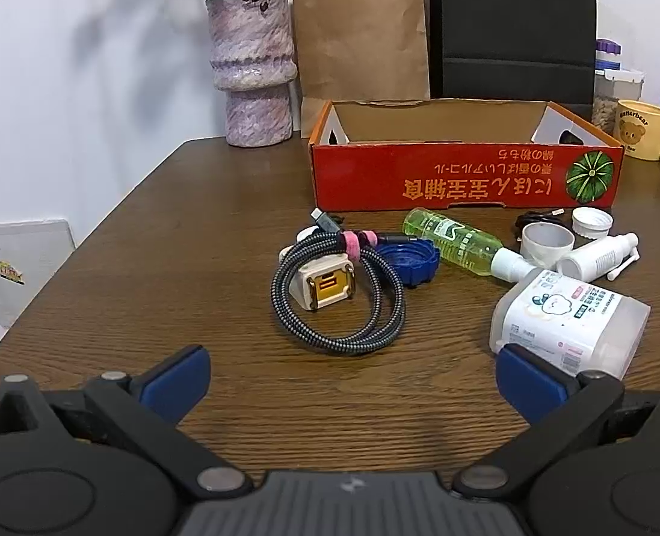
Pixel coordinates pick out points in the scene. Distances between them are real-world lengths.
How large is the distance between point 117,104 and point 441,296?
0.743 metres

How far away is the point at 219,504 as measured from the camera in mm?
55

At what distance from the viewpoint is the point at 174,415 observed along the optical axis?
0.382 feet

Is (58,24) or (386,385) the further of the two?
(58,24)

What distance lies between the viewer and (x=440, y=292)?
326mm

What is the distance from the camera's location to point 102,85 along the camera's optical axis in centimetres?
74.0

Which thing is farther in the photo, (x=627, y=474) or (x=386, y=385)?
(x=386, y=385)

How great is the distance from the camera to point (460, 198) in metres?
0.437

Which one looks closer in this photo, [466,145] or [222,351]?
[222,351]

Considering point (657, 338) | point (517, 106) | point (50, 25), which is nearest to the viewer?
point (657, 338)

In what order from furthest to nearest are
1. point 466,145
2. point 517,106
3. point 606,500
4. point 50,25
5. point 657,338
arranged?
point 50,25, point 517,106, point 466,145, point 657,338, point 606,500

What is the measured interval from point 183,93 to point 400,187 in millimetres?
522

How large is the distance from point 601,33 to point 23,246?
1.364m

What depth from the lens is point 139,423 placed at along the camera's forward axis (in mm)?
76

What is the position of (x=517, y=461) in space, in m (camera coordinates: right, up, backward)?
(0.030, -0.032, -0.064)

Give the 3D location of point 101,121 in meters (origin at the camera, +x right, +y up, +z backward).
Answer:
(-0.459, 0.284, -0.779)

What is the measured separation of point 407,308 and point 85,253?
0.334 meters

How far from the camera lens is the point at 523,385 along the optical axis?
11.5 centimetres

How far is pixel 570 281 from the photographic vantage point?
0.251 meters

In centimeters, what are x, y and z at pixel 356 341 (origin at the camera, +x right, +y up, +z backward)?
(1.6, -4.5, -27.5)

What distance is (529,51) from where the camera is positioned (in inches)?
22.62

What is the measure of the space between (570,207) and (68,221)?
3.225 ft

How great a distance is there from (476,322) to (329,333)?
0.100 metres
